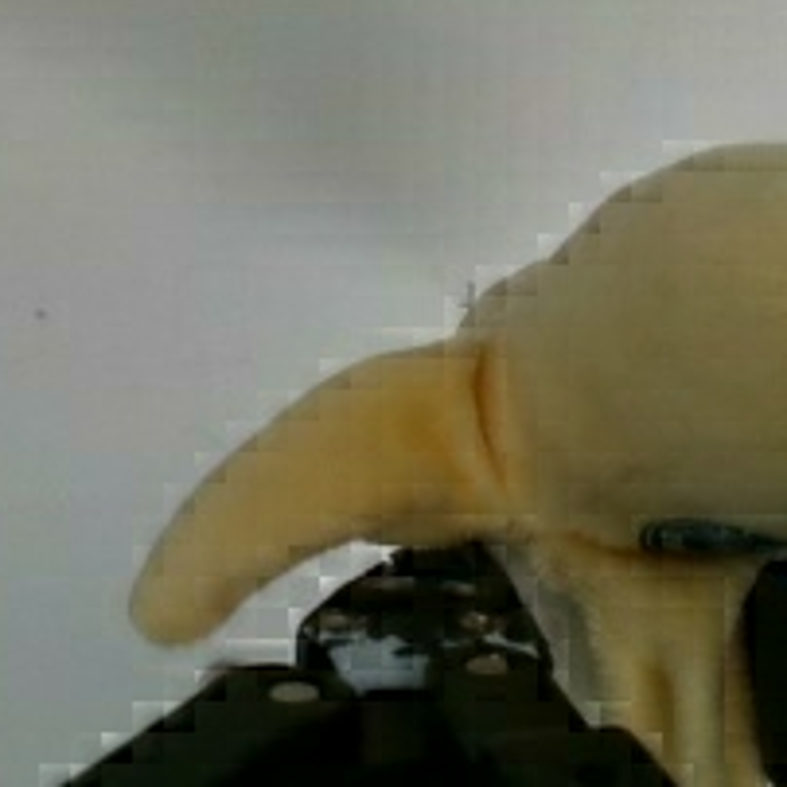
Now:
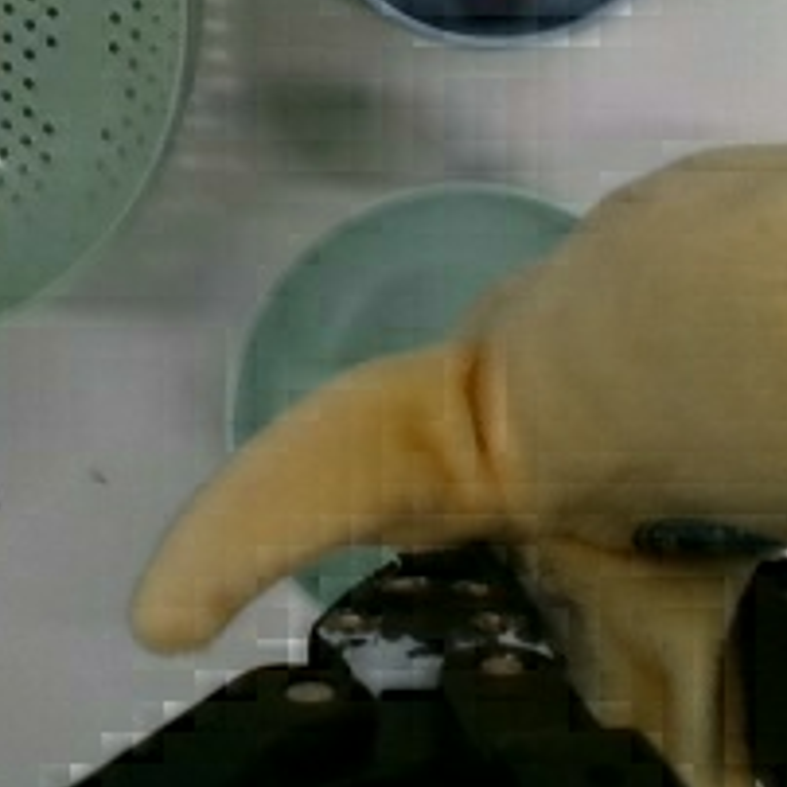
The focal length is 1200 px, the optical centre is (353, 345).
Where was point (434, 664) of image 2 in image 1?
on the gripper
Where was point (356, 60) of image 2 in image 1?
out of view
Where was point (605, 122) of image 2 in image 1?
out of view
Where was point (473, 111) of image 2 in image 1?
out of view
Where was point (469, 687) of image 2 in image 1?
on the gripper
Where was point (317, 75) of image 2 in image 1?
out of view
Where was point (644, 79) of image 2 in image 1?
out of view
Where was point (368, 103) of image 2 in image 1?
out of view
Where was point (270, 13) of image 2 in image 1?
out of view
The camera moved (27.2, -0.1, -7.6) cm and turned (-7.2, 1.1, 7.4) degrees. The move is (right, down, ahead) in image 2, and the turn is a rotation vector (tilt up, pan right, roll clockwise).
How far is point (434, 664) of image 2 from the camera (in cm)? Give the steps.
In image 1: it moves with the camera, so can't triangulate
Estimated depth ≈ 11.6 cm
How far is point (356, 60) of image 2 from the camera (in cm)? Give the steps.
In image 1: out of view, so can't triangulate
Estimated depth ≈ 39.3 cm
